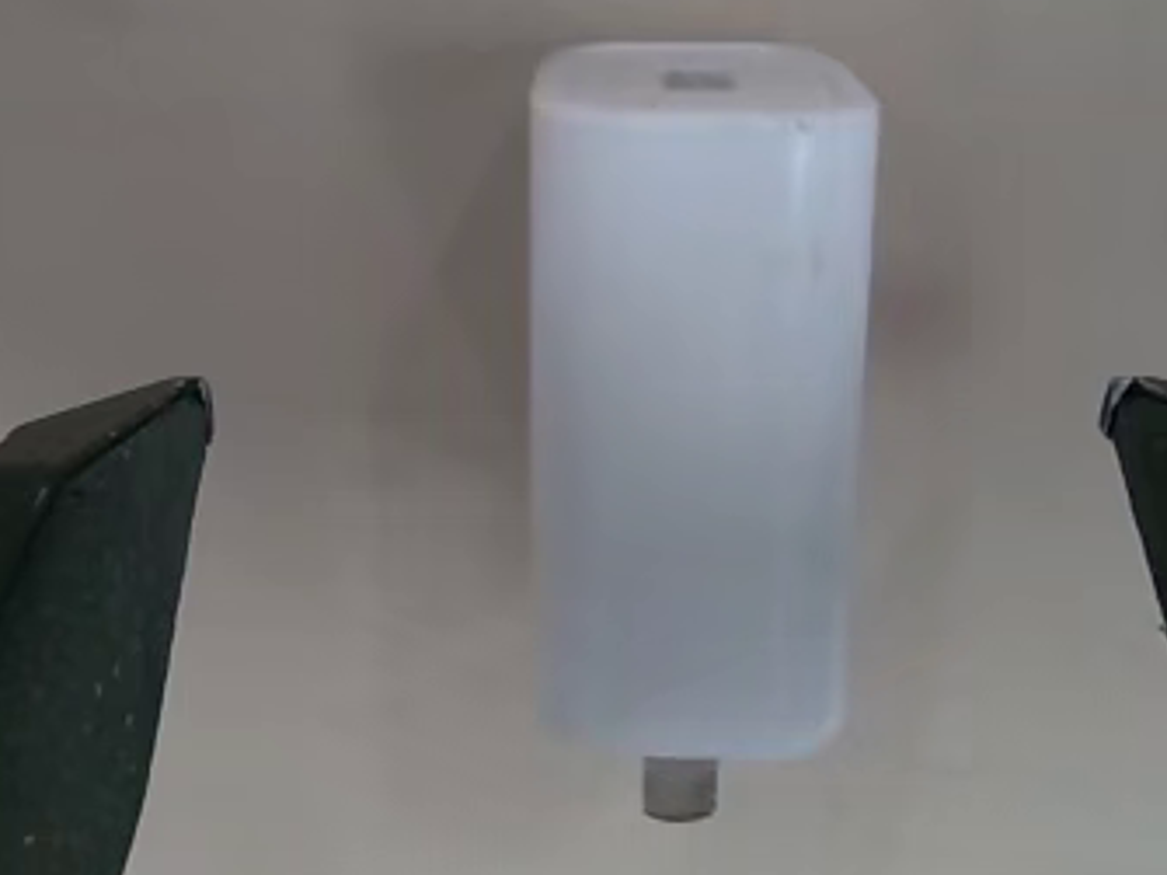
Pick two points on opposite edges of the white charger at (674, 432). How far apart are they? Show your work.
Actual span ≈ 2.3 cm
Edges: (531, 432), (858, 432)
Span in pixels = 858 − 531 = 327 px
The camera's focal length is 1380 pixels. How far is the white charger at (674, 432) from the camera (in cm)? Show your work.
Depth = focal length × actual span ÷ span in pixels = 1380 × 2.3 ÷ 327 = 9.7 cm
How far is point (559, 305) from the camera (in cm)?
9.4
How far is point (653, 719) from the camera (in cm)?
10.0
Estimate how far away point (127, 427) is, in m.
0.09
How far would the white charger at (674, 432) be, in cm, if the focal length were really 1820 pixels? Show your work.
Depth = focal length × actual span ÷ span in pixels = 1820 × 2.3 ÷ 327 = 12.8 cm
